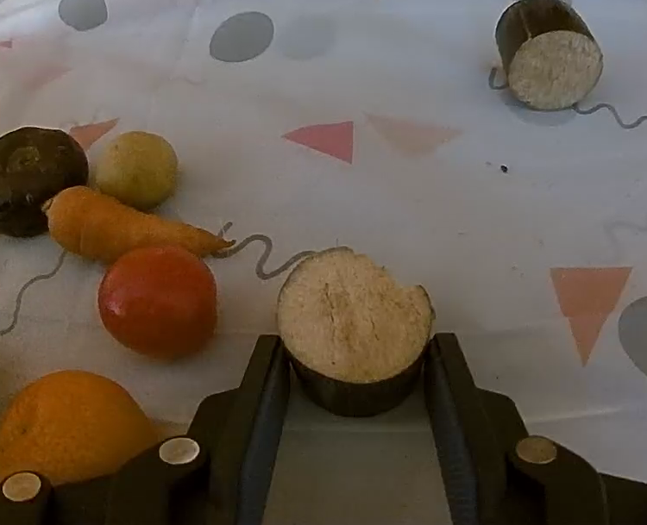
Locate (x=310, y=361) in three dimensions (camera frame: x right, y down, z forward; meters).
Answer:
(-0.003, 0.020, 0.104)

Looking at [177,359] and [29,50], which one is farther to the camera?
[29,50]

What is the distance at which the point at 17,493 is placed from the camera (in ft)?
0.220

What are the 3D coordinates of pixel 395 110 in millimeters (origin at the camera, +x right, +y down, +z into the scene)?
(25, -53, 178)

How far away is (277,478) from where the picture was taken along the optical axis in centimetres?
11.1

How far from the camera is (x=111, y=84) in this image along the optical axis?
21.2 centimetres

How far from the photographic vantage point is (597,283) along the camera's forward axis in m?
0.127

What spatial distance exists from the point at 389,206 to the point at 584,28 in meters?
0.090

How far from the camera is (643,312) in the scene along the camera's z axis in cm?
11.9

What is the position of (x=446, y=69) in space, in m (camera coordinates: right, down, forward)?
(0.046, -0.073, 0.187)

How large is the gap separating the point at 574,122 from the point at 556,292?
7.1cm

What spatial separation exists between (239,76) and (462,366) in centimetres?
15.1

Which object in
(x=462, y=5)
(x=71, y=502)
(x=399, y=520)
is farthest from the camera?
(x=462, y=5)

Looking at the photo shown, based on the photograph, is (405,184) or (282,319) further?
(405,184)

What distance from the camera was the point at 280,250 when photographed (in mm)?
149

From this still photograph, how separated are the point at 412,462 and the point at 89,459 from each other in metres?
0.067

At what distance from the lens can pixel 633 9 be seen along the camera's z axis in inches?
7.66

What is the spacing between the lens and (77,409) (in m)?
0.095

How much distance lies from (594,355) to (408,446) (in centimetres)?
5.0

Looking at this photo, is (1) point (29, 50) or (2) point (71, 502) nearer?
(2) point (71, 502)

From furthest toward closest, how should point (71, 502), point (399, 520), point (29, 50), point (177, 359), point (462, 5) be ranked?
1. point (29, 50)
2. point (462, 5)
3. point (177, 359)
4. point (399, 520)
5. point (71, 502)

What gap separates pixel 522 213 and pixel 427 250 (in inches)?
1.21

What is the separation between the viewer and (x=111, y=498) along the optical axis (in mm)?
68
